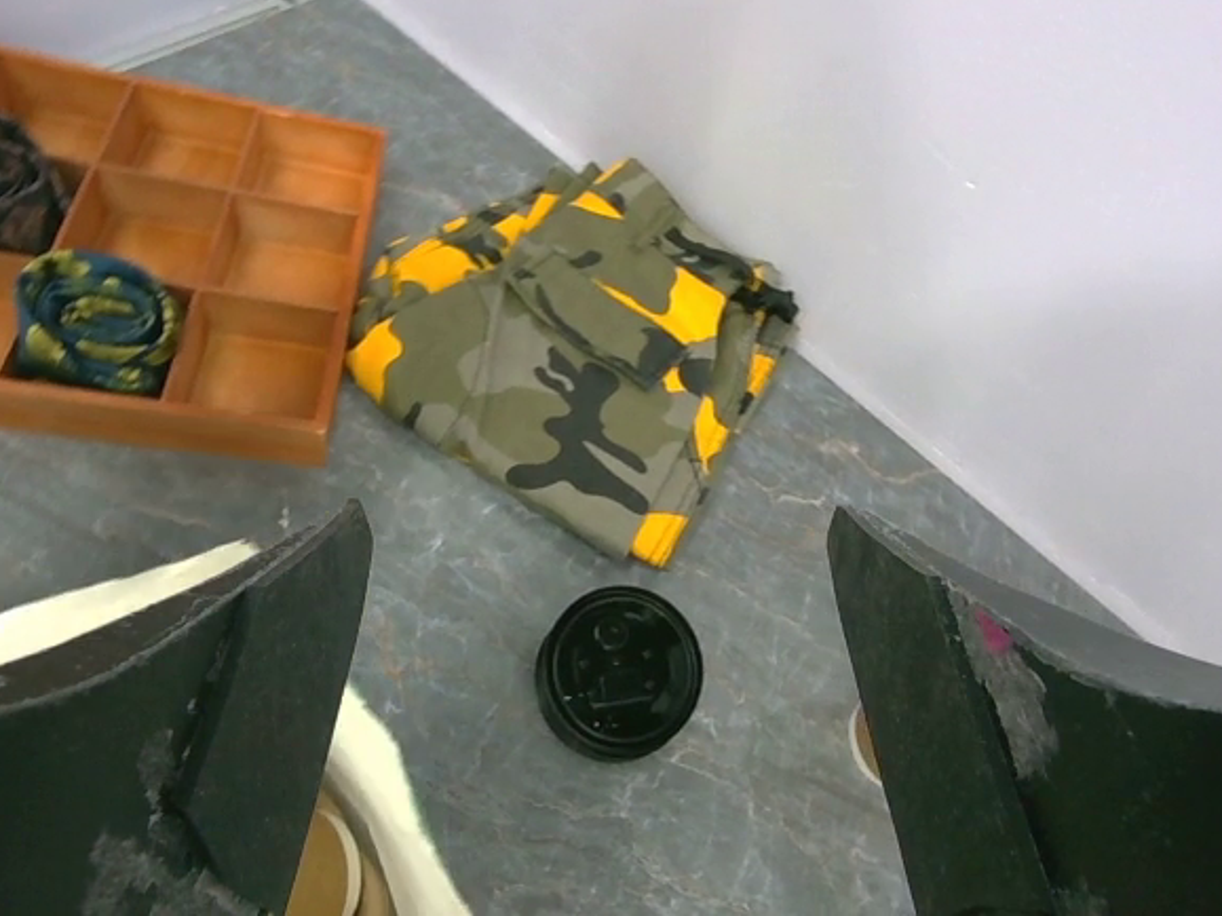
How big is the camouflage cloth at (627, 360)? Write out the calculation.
Real span ≈ 27.4 cm
Opposite edges: (425, 236), (740, 430)
Apparent span = √((740 − 425)² + (430 − 236)²) = 370 px
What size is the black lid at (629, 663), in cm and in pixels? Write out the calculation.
Real span ≈ 9.4 cm
Opposite edges: (558, 735), (679, 614)
Apparent span = √((679 − 558)² + (735 − 614)²) = 171 px
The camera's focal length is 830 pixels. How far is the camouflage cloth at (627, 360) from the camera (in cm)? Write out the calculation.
Depth = focal length × real span ÷ apparent span = 830 × 27.4 ÷ 370 = 61.5 cm
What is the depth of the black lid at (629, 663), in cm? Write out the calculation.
Depth = focal length × real span ÷ apparent span = 830 × 9.4 ÷ 171 = 45.6 cm
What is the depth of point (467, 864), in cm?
43.2
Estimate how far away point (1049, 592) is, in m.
0.64
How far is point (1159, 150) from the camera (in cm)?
46.3
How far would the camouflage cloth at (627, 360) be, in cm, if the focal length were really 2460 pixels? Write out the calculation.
Depth = focal length × real span ÷ apparent span = 2460 × 27.4 ÷ 370 = 182.2 cm
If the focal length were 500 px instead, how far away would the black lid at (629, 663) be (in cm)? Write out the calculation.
Depth = focal length × real span ÷ apparent span = 500 × 9.4 ÷ 171 = 27.5 cm
